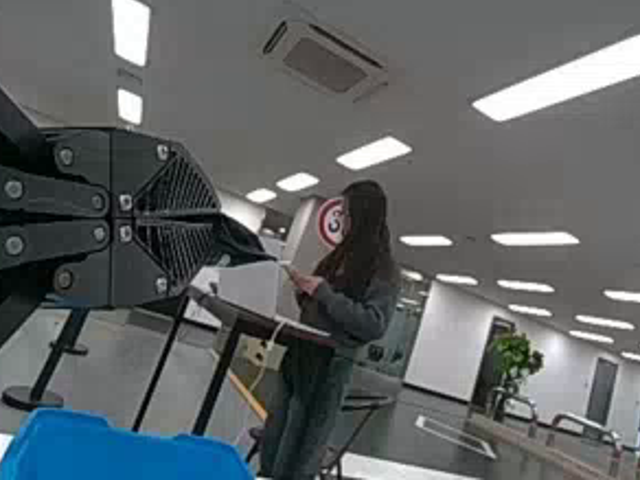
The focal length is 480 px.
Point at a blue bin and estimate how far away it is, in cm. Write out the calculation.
Pixel: (66, 446)
Edge pixels: (9, 444), (229, 444)
Size in pixels = 229 − 9 = 220 px
True size ≈ 24.3 cm
Depth = focal length × true size / size in pixels = 480 × 24.3 / 220 = 53.0 cm
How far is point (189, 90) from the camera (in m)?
4.492
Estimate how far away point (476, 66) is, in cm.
288.2
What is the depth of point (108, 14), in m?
3.402
